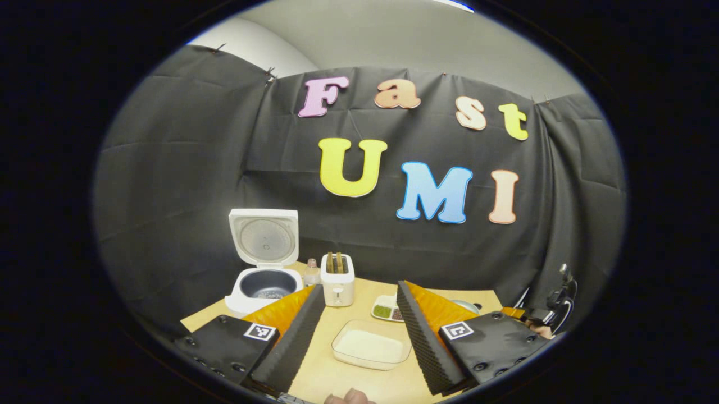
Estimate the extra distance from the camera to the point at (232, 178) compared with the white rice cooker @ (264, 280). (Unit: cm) 30.8 centimeters.
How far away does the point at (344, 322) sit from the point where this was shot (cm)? 53.6 centimeters.
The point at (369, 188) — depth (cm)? 88.9 centimeters.
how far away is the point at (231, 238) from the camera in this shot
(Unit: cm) 89.8 centimeters.
